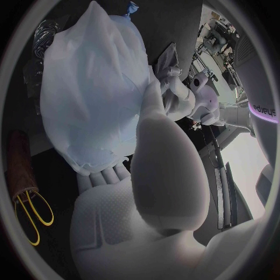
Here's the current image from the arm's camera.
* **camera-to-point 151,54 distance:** 18.4 centimetres
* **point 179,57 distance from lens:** 25.1 centimetres
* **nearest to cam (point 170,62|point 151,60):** point 151,60
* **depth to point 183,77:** 45.9 centimetres
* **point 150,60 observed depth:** 20.5 centimetres
